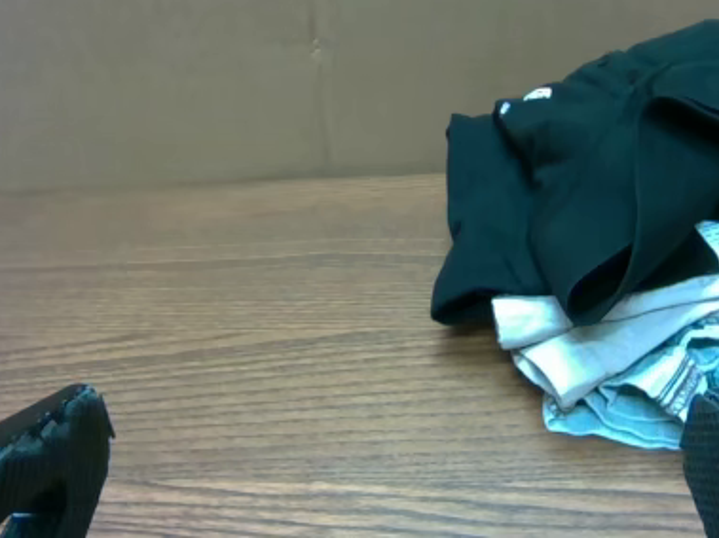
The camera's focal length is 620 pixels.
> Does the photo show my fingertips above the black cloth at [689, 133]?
no
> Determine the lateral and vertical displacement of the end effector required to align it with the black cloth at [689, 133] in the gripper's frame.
right: 141 mm, down: 25 mm
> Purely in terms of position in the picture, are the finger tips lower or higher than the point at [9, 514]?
higher
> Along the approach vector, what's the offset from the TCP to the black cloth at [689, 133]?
about 212 mm
